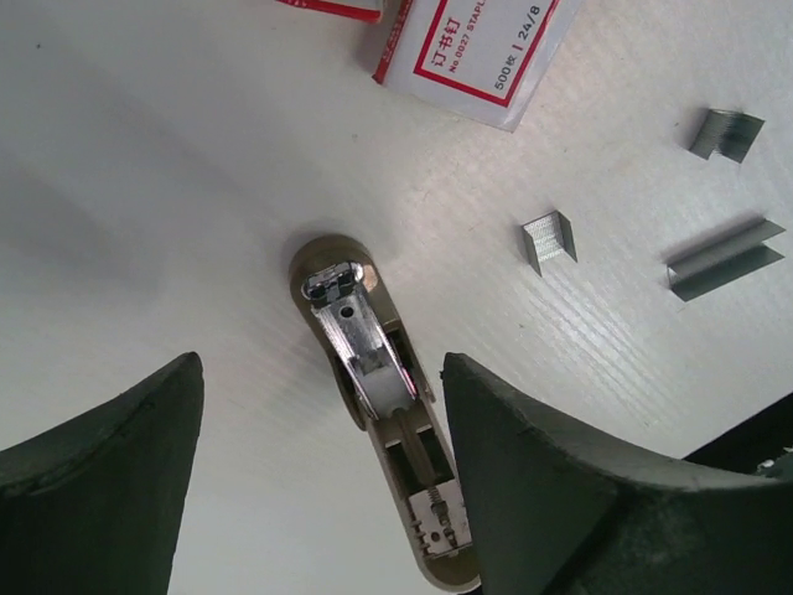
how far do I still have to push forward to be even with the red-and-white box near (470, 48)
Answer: 4.4 centimeters
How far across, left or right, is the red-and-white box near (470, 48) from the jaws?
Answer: 3.5 centimeters to the right
